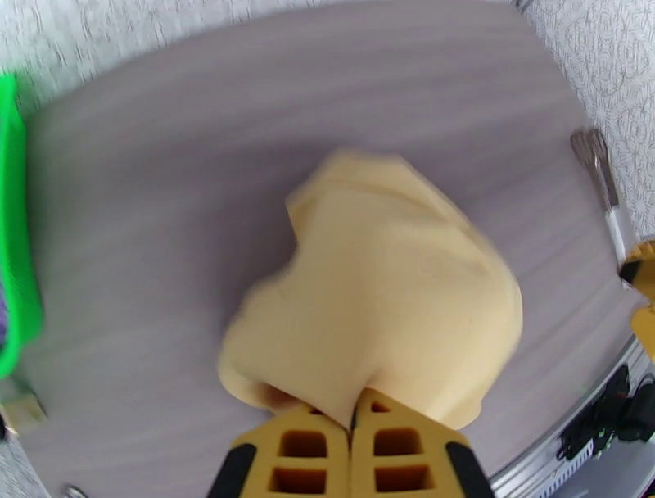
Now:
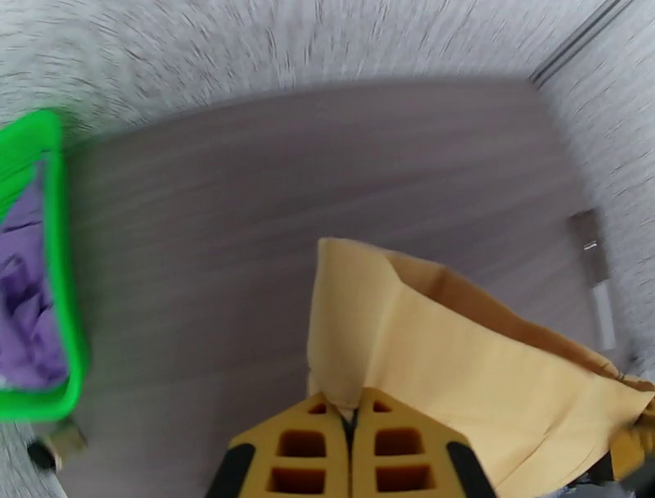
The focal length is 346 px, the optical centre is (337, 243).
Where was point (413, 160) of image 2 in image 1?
[383, 72]
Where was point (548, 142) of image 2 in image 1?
[536, 62]
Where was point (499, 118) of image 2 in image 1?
[478, 36]
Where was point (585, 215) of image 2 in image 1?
[588, 136]
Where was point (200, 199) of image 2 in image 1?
[149, 131]
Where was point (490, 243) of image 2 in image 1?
[482, 157]
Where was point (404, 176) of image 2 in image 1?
[374, 88]
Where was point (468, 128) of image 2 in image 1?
[444, 43]
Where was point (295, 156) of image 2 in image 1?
[249, 77]
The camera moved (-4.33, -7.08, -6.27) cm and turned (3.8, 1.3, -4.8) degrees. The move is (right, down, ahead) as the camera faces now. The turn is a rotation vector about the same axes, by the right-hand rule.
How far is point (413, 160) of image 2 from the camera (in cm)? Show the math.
In image 1: (383, 72)
Lens distortion: too large to triangulate
Depth by eye ≈ 49.2 cm
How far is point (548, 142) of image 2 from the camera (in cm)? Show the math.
In image 1: (536, 62)
Lens distortion: too large to triangulate
Depth by eye ≈ 59.7 cm
